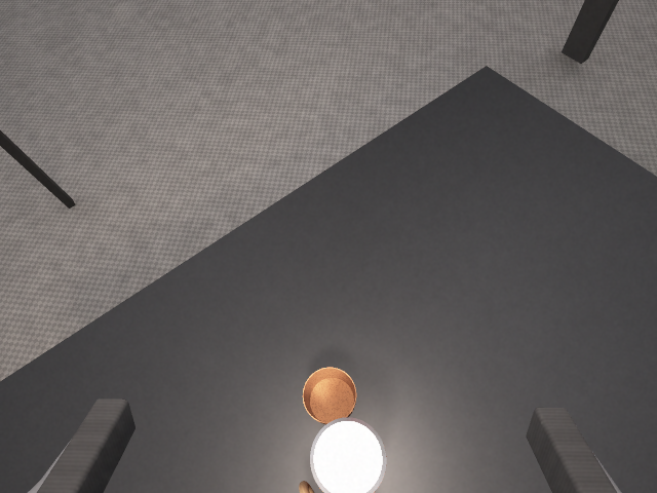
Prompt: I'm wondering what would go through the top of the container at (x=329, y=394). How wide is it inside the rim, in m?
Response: 0.062

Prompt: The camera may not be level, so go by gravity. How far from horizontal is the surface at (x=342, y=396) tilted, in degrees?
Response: 0

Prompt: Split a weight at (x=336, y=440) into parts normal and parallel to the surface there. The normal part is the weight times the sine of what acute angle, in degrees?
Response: 90

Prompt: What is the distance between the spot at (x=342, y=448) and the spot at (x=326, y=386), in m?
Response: 0.133

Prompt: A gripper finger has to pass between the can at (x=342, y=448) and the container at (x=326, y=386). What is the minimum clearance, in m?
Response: 0.004

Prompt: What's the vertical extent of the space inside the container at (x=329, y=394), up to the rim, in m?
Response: 0.040

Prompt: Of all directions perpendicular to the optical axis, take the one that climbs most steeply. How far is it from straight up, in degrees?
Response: 61

